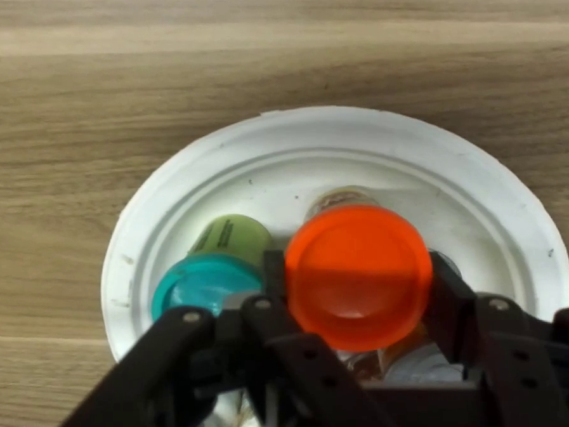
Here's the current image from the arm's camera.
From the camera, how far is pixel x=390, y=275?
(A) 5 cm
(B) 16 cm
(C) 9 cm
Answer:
B
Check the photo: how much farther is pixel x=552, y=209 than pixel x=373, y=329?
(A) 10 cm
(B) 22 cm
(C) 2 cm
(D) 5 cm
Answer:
D
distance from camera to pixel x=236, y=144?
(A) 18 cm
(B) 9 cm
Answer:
A
